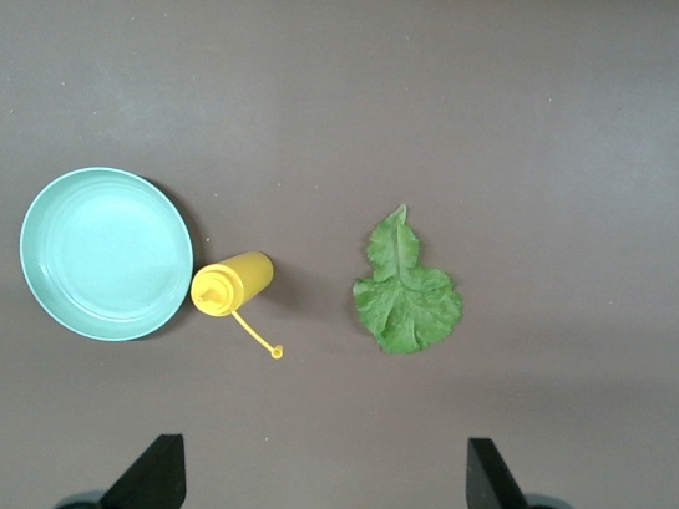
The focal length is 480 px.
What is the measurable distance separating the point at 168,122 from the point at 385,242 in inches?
11.05

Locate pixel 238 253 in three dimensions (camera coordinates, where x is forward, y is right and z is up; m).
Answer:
(0.571, -0.117, 0.001)

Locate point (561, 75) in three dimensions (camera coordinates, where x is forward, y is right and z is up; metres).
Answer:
(0.523, 0.244, 0.197)

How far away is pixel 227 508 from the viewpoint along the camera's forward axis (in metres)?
0.613

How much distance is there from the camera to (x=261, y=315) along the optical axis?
579 millimetres

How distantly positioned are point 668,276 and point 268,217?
47.0cm

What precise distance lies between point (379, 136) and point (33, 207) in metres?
0.397

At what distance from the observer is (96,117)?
1.855 feet

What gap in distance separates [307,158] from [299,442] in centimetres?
34.6

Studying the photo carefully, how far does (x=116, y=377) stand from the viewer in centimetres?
60.1

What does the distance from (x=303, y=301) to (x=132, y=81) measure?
31.5 centimetres

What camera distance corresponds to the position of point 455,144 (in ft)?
1.771

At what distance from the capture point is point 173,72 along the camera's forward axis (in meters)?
0.553

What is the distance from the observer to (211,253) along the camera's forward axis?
574mm

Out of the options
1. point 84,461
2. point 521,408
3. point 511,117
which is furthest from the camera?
point 84,461

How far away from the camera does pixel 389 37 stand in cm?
53.2

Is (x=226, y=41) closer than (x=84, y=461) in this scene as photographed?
Yes

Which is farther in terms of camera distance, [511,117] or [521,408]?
[521,408]

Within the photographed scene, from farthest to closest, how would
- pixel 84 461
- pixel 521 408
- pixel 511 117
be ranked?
1. pixel 84 461
2. pixel 521 408
3. pixel 511 117

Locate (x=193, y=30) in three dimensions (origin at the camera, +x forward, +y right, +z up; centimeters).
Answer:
(54.6, -16.0, 24.7)

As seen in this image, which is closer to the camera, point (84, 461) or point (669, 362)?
point (669, 362)

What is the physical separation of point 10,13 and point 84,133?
14.7cm

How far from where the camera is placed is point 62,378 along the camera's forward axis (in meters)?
0.606
